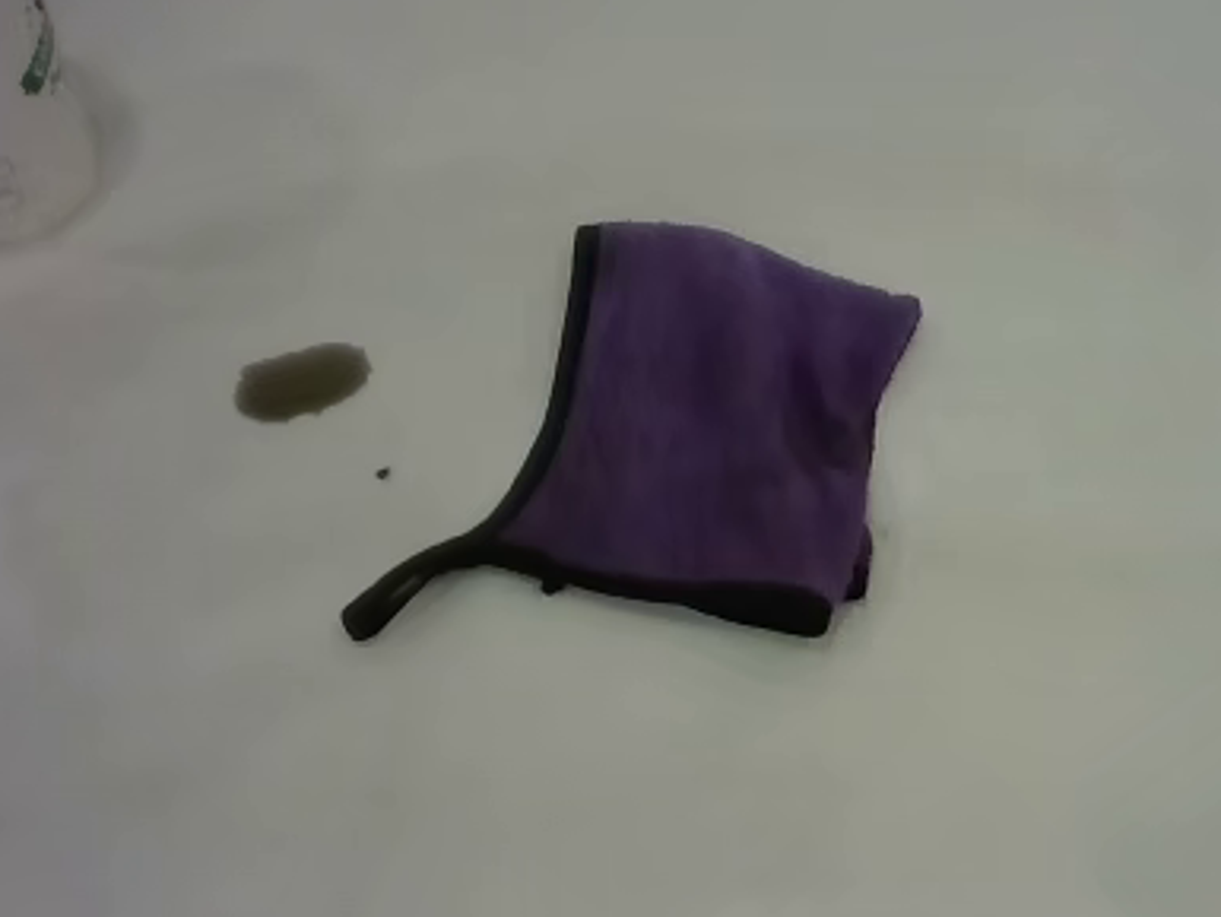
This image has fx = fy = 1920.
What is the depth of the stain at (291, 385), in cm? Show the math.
Actual size ≈ 4.2 cm
Endpoints: (234, 402), (369, 364)
Size in the image = √((369 - 234)² + (402 - 364)²) = 140 px
Distance from the camera = focal length · actual size / size in the image = 1920 · 4.2 / 140 = 57.6 cm
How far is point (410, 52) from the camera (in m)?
0.666
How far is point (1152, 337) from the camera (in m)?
0.588
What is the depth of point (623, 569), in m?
0.548
